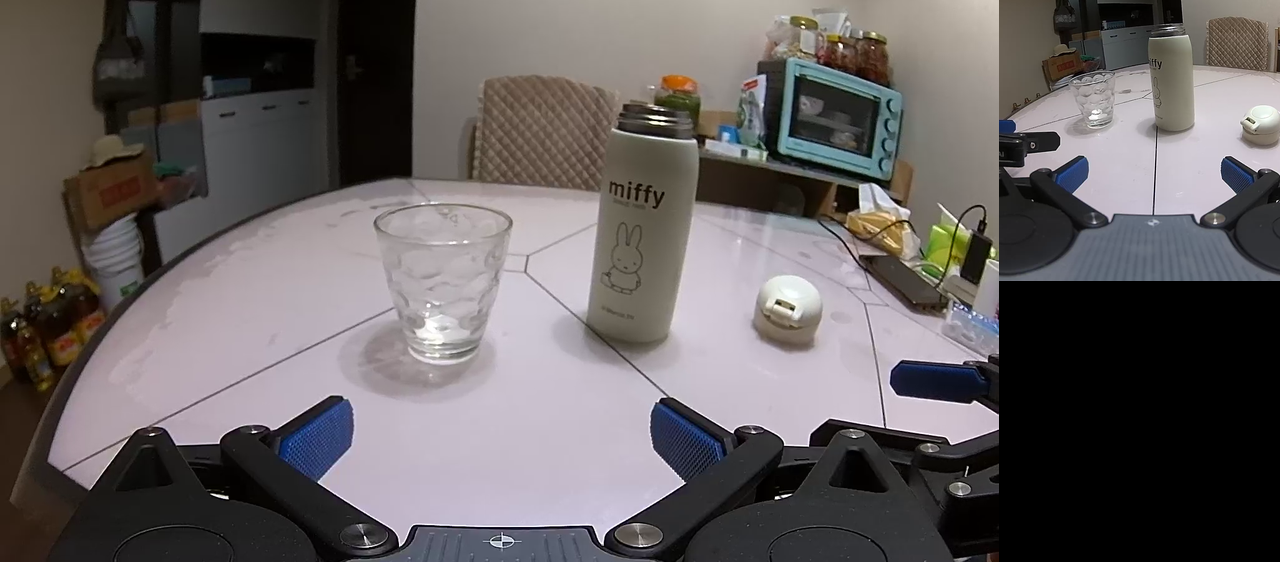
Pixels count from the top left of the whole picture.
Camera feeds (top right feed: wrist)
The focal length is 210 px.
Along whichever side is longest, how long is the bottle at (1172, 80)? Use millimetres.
Approximately 164 mm.
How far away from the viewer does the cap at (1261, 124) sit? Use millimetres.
About 259 mm from the camera.
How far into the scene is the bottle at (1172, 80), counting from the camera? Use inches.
Approximately 11.5 in.
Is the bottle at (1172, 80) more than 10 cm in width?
no
